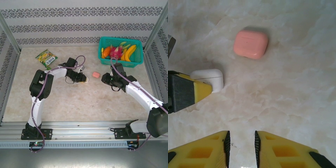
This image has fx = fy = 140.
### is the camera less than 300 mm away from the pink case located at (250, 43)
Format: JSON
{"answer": true}

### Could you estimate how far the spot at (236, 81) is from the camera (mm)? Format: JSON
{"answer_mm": 255}

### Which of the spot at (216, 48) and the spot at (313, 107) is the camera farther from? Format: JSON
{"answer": "spot at (216, 48)"}

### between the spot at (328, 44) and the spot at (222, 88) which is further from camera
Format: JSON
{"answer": "spot at (222, 88)"}

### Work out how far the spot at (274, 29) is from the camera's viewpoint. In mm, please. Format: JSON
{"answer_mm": 233}

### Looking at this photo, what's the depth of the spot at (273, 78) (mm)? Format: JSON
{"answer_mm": 227}

